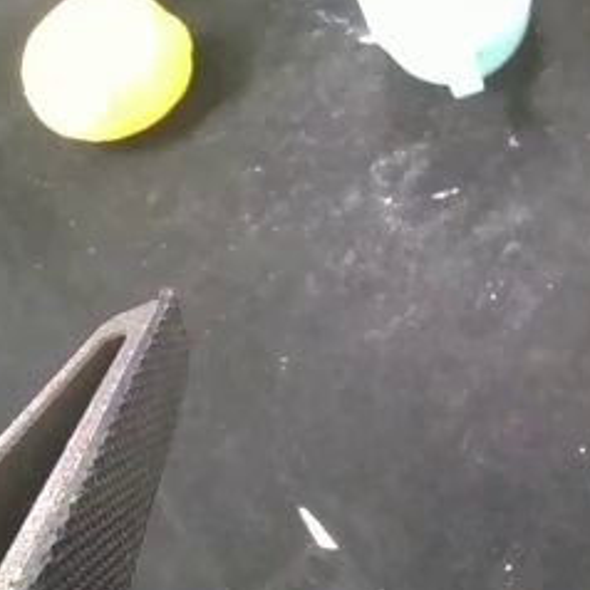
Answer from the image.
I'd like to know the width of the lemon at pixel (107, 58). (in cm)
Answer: 8.0
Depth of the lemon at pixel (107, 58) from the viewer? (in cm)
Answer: 37.6
